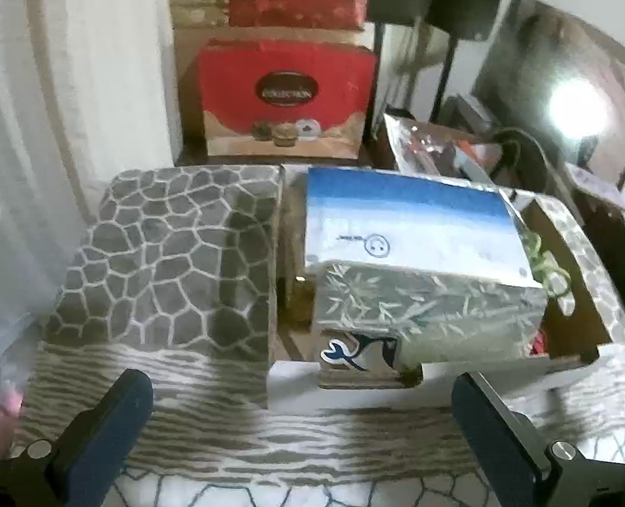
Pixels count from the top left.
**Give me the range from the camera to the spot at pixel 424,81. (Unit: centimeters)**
105.0

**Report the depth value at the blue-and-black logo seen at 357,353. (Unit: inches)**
9.5

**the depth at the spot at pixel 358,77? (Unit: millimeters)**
619

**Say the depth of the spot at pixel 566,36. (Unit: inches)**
26.7

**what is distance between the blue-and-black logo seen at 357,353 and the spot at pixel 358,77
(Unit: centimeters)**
55.6

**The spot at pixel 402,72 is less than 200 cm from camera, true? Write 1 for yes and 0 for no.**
1

